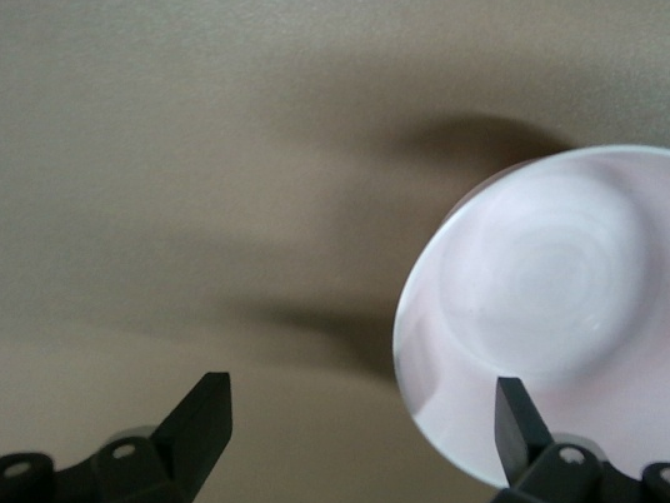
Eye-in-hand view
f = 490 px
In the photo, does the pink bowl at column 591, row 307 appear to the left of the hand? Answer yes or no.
no
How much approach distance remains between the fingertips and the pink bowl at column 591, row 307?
roughly 2.3 cm
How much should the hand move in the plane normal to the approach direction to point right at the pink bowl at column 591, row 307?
8.6 cm right, 2.9 cm up
